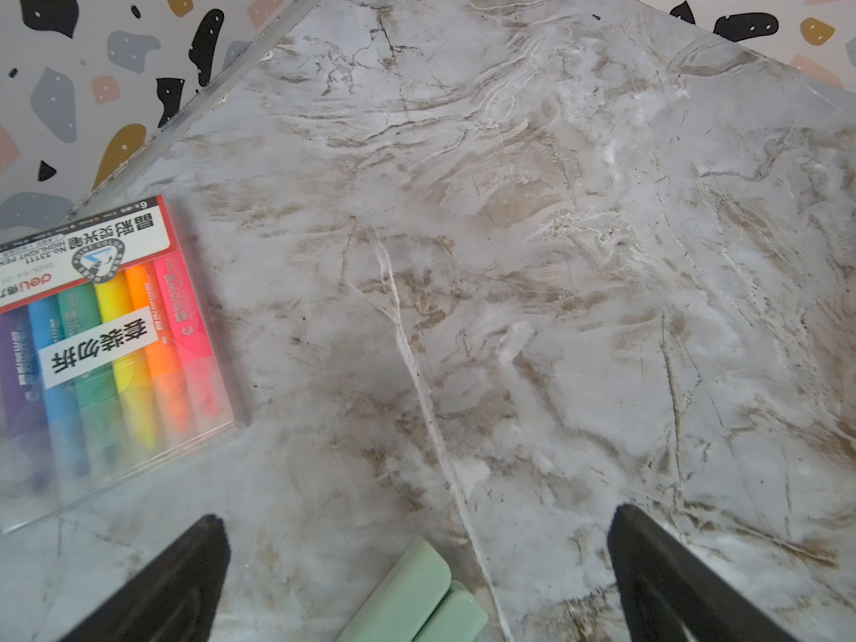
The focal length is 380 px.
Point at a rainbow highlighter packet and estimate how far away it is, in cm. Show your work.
Pixel: (113, 393)
Endpoints: (48, 229), (123, 477)
Size in the image = √((123 - 48)² + (477 - 229)²) = 259 px
Real size ≈ 13.3 cm
Distance = focal length × real size / size in the image = 380 × 13.3 / 259 = 19.5 cm
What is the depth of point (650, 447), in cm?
20.2
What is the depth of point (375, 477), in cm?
18.7
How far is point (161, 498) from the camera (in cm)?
17.8
